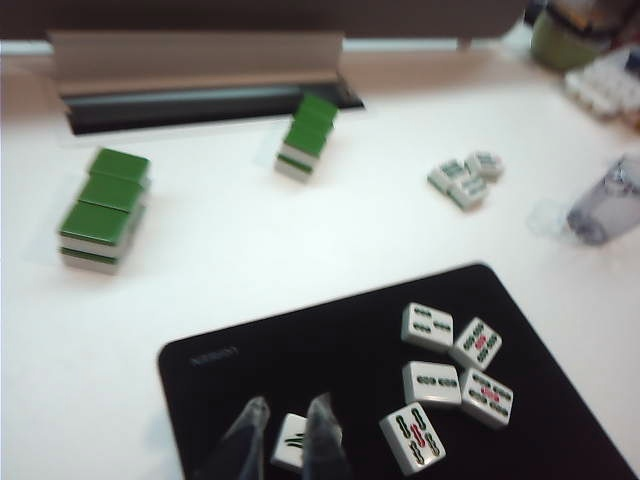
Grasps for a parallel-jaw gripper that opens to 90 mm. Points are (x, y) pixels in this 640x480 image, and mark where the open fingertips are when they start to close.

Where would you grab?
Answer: [[280, 133], [332, 154]]

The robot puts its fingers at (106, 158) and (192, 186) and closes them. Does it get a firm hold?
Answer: No

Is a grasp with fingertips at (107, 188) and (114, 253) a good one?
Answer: No

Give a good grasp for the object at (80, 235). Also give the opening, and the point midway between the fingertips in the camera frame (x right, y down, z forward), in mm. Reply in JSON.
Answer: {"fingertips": [[58, 213], [163, 218]], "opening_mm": 86, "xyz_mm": [-195, -23, 411]}

